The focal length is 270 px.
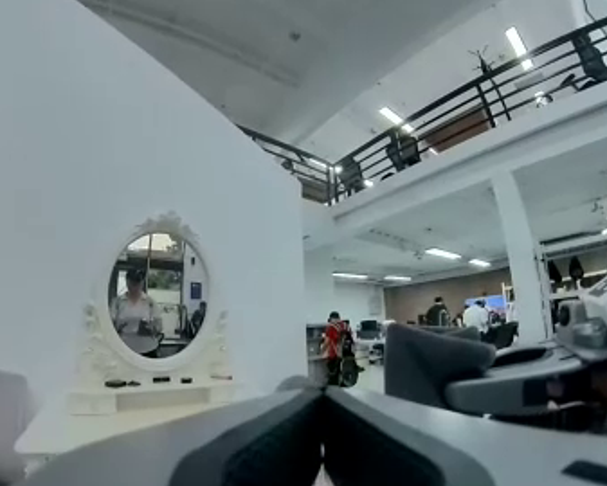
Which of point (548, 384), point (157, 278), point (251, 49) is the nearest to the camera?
point (548, 384)

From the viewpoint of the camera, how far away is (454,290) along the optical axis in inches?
217.26

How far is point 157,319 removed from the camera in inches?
43.74

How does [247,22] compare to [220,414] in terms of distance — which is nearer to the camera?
[220,414]

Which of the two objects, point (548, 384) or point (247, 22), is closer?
point (548, 384)

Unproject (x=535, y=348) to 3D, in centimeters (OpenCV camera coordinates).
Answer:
(20.5, 9.2, 18.4)

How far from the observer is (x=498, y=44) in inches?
113.48

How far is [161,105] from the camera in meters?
1.33

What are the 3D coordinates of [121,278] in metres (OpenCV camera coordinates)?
(-0.787, 0.147, 1.052)

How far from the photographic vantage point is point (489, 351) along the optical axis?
0.578 ft

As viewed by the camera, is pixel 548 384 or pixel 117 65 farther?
pixel 117 65

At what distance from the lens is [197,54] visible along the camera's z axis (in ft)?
13.58

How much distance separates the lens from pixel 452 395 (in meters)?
0.17

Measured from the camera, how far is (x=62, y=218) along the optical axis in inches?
36.59

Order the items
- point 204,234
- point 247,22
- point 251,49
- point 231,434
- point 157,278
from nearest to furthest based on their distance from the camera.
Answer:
point 231,434 → point 157,278 → point 204,234 → point 247,22 → point 251,49

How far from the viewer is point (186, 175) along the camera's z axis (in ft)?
4.36

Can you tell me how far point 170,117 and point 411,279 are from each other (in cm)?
570.7

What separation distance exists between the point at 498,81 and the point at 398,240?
290.2 cm

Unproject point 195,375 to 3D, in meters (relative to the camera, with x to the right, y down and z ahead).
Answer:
(-0.485, 0.586, 1.093)

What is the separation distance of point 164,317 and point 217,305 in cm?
24.7

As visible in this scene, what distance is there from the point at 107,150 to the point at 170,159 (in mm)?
310

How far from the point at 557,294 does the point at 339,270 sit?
3.93 meters

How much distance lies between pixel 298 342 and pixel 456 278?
5.44 meters
